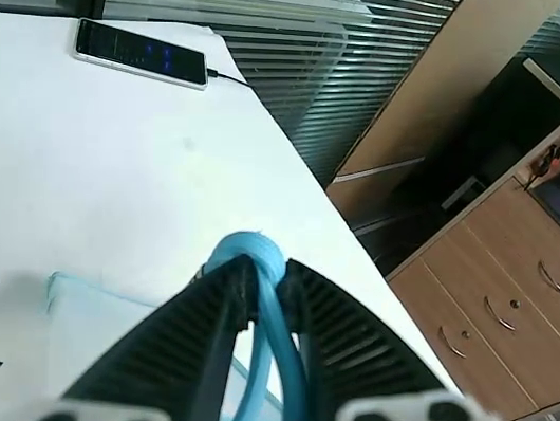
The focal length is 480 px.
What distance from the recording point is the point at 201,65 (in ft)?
2.216

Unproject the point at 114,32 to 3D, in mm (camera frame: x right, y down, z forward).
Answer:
(-220, -237, 640)

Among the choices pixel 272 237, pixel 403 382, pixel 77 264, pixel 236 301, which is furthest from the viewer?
pixel 272 237

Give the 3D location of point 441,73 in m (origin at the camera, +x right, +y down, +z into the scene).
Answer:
(0.415, -0.352, 1.205)

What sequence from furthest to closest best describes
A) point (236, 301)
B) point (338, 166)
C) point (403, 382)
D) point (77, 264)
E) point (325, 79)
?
point (338, 166) → point (325, 79) → point (77, 264) → point (236, 301) → point (403, 382)

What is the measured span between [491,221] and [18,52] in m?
1.076

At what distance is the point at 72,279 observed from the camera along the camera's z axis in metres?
0.416

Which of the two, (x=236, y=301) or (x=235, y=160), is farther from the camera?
(x=235, y=160)

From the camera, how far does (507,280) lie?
1198mm

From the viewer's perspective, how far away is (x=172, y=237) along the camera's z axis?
485 millimetres

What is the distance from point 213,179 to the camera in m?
0.558

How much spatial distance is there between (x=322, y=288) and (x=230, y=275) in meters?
0.024

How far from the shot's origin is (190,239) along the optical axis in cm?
49.2

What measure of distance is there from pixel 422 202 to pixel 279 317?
1.889 meters

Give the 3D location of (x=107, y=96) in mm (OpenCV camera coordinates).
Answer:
(-204, -134, 569)

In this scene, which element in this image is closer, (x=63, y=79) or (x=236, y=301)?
(x=236, y=301)

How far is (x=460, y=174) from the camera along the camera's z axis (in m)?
1.777

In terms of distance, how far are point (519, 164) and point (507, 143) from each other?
0.547 metres

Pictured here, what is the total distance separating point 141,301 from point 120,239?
6.7 cm

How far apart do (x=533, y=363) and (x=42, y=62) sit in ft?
4.069

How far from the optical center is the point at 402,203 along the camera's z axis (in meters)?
1.870

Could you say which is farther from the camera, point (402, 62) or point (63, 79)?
point (402, 62)

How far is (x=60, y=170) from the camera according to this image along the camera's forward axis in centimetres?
47.8
